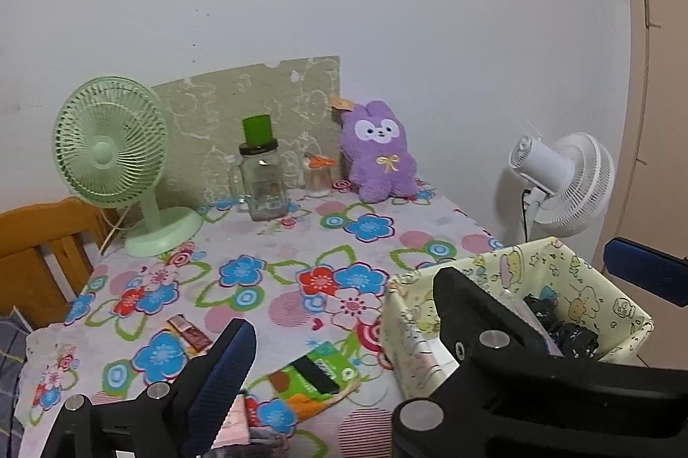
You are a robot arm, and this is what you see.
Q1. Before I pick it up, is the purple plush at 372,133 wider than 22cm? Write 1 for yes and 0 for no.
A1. 0

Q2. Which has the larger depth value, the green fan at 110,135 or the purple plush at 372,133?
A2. The purple plush.

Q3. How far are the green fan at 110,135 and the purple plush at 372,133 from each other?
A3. 0.470m.

